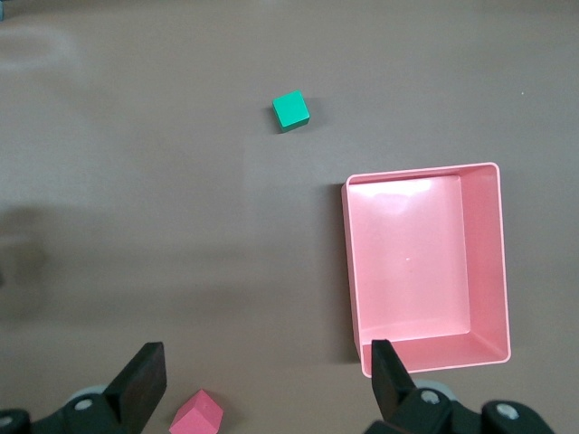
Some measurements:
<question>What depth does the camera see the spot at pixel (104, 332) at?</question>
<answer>642 mm</answer>
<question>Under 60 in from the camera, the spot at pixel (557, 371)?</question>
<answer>yes</answer>
